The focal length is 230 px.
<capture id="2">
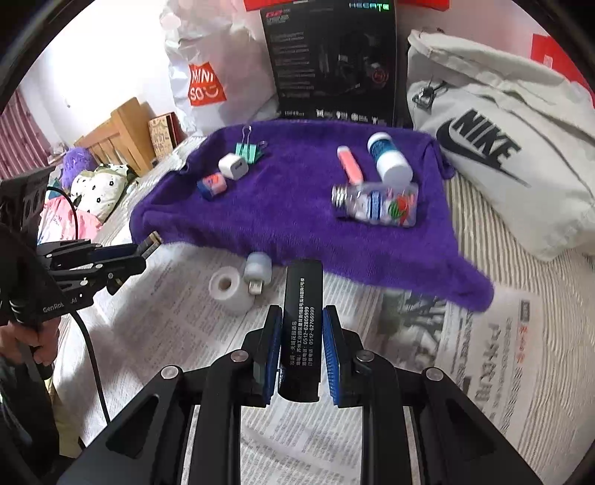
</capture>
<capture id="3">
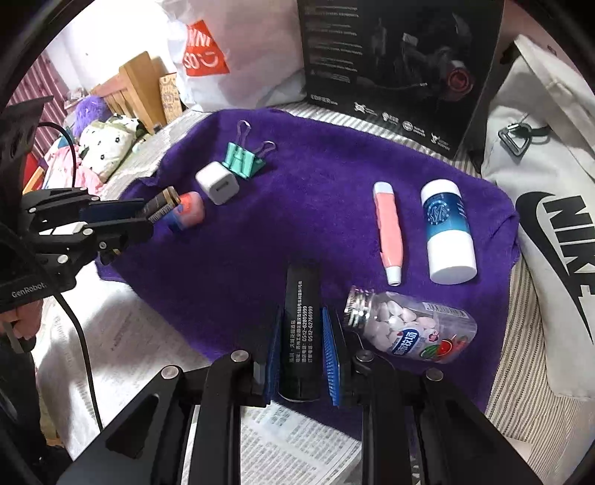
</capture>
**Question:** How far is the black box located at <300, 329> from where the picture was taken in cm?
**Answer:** Roughly 11.1 cm from the viewpoint.

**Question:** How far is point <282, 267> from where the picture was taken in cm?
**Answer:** Maybe 16.5 cm.

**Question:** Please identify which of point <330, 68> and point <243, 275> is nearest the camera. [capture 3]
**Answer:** Should be point <243, 275>.

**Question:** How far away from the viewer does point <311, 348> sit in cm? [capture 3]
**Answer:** Around 10.6 cm.

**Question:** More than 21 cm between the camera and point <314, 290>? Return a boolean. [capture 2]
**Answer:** False

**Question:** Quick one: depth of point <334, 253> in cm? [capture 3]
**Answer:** It's 16.6 cm away.

